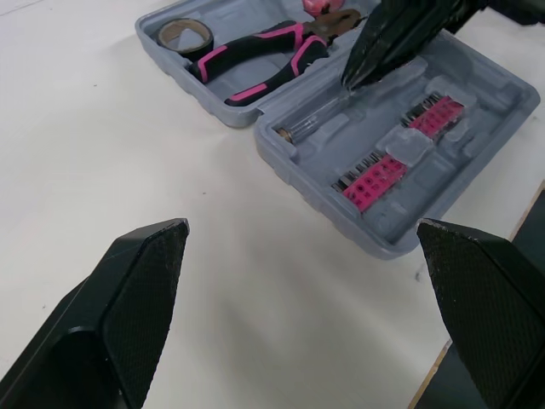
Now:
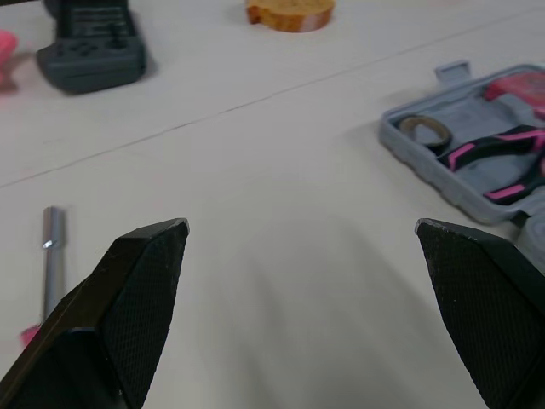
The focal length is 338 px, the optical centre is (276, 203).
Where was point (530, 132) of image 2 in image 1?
[289, 27]
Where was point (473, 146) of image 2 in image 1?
[225, 48]
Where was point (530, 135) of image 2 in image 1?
[287, 30]
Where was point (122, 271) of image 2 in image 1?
on the gripper
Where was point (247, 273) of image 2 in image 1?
out of view
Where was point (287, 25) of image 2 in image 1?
out of view
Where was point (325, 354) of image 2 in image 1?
[46, 280]
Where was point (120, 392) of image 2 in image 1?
on the gripper
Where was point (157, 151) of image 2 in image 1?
out of view
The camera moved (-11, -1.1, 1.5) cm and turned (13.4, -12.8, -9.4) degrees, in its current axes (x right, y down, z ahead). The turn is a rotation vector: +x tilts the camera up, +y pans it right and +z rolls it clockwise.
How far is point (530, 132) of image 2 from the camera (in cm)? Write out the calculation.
Match in image 1: (289, 27)
Lens distortion: small
Corrected for the turn = (289, 27) rotated by (-13.4, 12.8, 9.4) degrees = (384, 123)
Disparity in x = 384 - 530 = -146 px
Pixels from centre = 384 - 276 = 108 px
Depth = (focal length · move right - pixels from centre · move ahead) / disparity = (338 · (-11) - 108 · 1.5) / (-146) = (-3718 - 162) / (-146) = -3880 / (-146) = 26.6 cm
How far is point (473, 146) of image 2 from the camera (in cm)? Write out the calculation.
Match in image 1: (225, 48)
Lens distortion: small
Corrected for the turn = (225, 48) rotated by (-13.4, 12.8, 9.4) degrees = (320, 136)
Disparity in x = 320 - 473 = -153 px
Pixels from centre = 320 - 276 = 44 px
Depth = (focal length · move right - pixels from centre · move ahead) / disparity = (338 · (-11) - 44 · 1.5) / (-153) = (-3718 - 66) / (-153) = -3784 / (-153) = 24.7 cm
